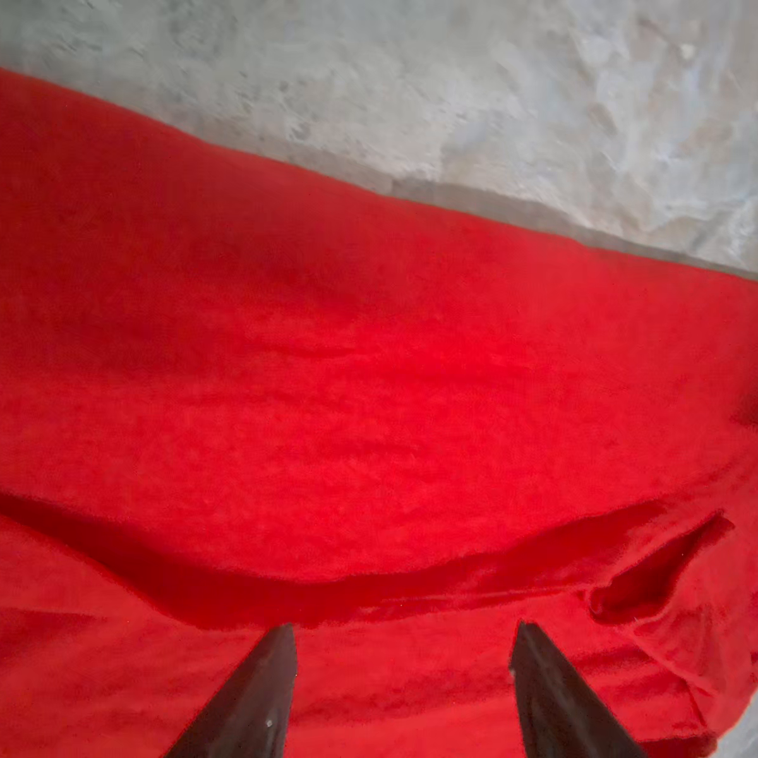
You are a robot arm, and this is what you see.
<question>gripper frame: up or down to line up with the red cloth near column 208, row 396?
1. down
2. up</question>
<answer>2.</answer>
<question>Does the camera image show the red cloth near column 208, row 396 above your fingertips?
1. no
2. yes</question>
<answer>2.</answer>
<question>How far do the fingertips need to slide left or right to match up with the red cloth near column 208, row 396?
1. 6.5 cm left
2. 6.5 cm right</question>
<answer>1.</answer>
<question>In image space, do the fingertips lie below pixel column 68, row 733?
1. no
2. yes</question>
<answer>1.</answer>
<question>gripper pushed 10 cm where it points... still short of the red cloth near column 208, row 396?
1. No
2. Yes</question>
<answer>1.</answer>
